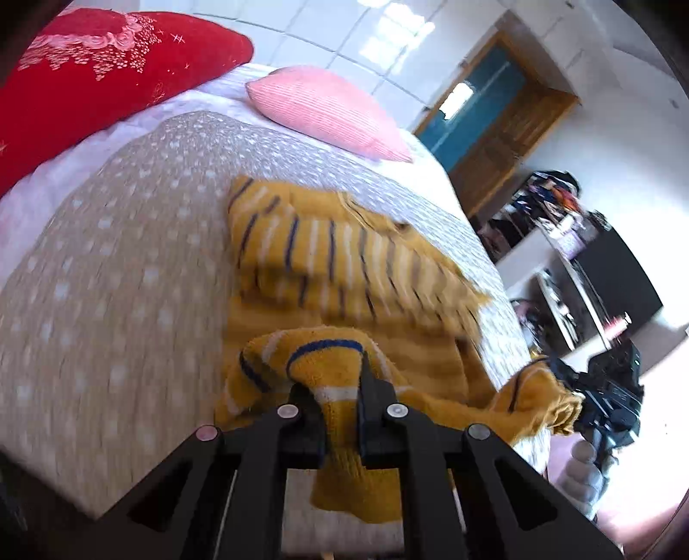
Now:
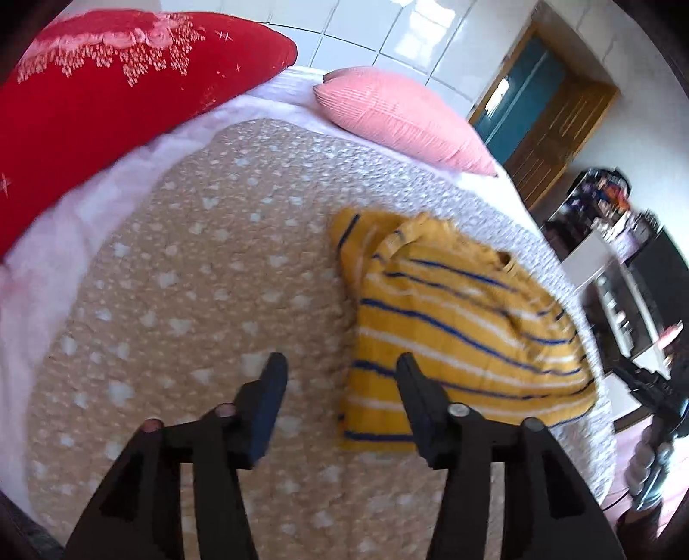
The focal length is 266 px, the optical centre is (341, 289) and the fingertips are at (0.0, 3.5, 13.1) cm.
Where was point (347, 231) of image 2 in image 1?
[240, 191]
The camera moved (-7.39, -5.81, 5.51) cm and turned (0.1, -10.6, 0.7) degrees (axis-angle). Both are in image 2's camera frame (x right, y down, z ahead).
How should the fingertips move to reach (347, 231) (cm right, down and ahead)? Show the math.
Same point in image 1: (240, 191)
Lens distortion: too large to triangulate
Estimated depth ≈ 25.6 cm
Right of the camera = (x - centre x) * depth / focal length = (347 - 341) * 25.6 / 266 = 0.6 cm
Down from the camera = (y - centre y) * depth / focal length = (231 - 289) * 25.6 / 266 = -5.6 cm
From the fingertips = (right, down, depth) - fingertips = (0.6, -5.6, 25.6) - (0.0, 3.5, 13.1) = (0.6, -9.1, 12.5) cm
Between the fingers? no
